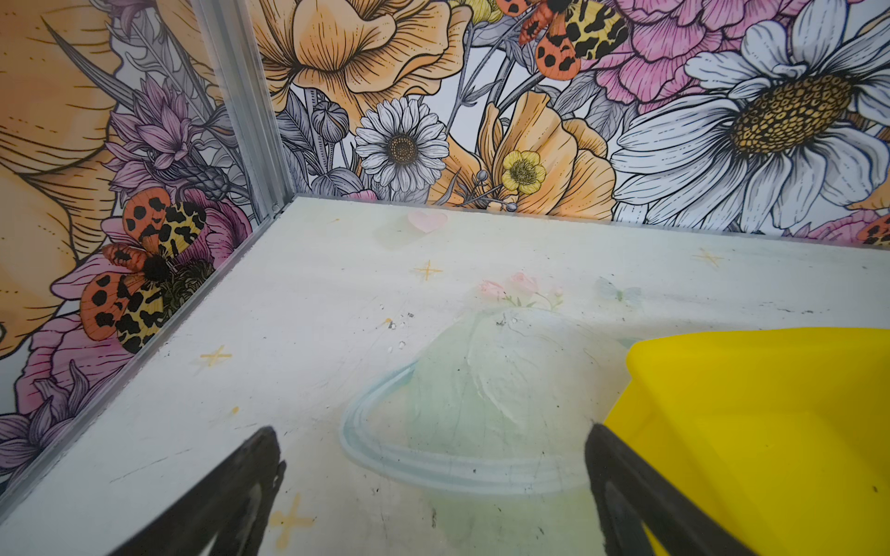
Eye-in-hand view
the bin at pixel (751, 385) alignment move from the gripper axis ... right 7.9 inches; down 2.4 inches
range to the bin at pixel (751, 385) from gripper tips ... 8.8 inches
